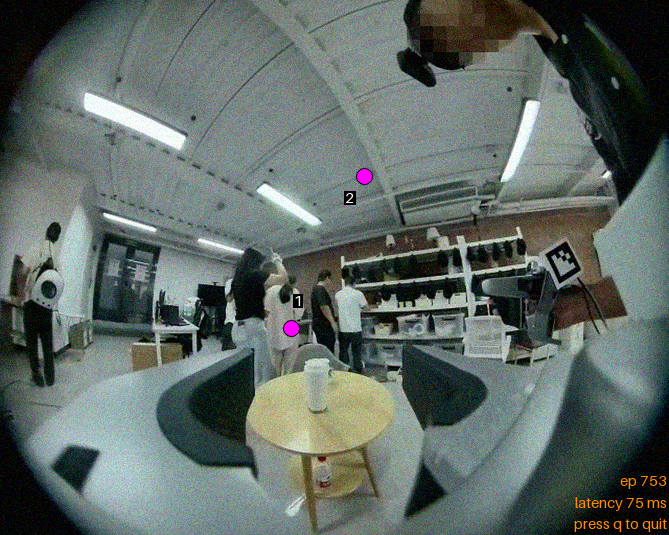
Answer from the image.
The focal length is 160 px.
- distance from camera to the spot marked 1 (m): 1.7
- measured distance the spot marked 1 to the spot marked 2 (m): 2.3
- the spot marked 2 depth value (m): 2.2
